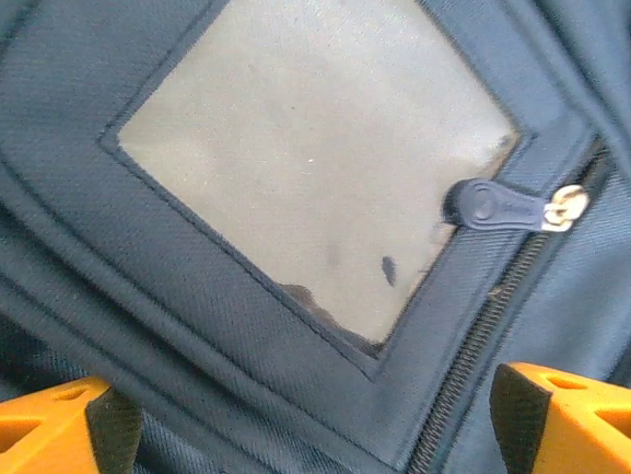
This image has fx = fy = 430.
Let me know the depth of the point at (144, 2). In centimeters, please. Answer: It's 9.1 centimeters away.
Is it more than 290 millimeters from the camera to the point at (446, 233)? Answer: No
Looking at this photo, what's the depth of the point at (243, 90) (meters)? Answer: 0.106 meters.
